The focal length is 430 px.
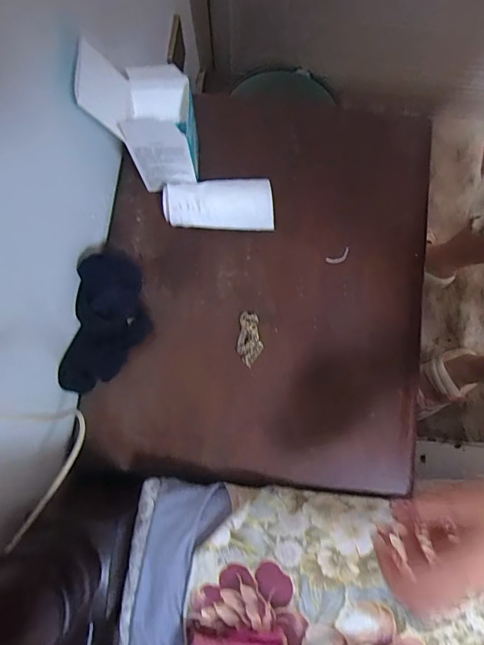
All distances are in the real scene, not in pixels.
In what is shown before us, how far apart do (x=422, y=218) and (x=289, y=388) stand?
0.261m

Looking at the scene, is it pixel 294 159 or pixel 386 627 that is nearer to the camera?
pixel 386 627

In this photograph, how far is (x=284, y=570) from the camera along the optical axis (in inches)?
16.03

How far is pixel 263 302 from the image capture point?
51.3 cm

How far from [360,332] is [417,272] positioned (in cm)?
10.2

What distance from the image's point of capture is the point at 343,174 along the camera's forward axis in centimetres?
52.1

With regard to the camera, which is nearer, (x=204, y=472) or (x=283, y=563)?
(x=283, y=563)

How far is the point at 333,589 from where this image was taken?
0.410m

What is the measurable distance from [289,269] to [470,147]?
0.767 m

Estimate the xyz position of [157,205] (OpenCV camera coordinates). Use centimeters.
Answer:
(-10.4, -14.4, 52.8)

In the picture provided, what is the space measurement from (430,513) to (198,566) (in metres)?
0.214

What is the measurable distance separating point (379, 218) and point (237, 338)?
0.226 meters

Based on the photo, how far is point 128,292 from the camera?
0.463 metres

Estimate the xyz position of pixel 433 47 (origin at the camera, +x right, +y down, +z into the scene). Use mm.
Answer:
(379, -544, 846)

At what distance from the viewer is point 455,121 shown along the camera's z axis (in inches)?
38.89

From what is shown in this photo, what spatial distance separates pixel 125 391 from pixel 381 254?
341 millimetres

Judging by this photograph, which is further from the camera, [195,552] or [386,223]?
[386,223]

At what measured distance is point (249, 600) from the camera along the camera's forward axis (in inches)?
15.87

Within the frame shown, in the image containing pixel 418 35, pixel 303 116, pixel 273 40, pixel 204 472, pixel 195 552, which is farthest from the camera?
pixel 273 40

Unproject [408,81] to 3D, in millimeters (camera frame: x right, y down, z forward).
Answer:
(354, -512, 911)

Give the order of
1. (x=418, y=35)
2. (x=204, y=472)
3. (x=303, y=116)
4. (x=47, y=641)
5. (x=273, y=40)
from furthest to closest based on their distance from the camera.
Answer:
(x=273, y=40)
(x=418, y=35)
(x=303, y=116)
(x=204, y=472)
(x=47, y=641)

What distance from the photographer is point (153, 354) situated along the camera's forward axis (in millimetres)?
485

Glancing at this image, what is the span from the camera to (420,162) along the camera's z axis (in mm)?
518
